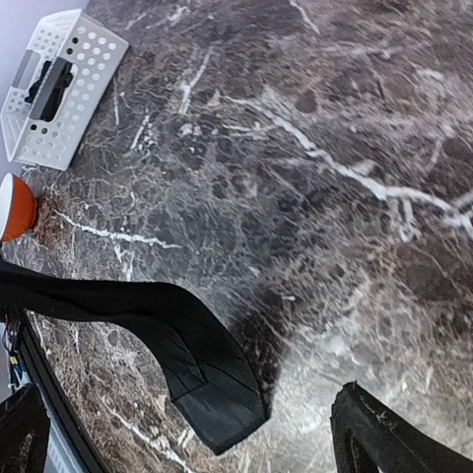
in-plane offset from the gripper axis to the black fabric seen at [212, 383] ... right: 0.6 inches, then down: 3.3 inches
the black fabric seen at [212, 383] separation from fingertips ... 4.6 inches
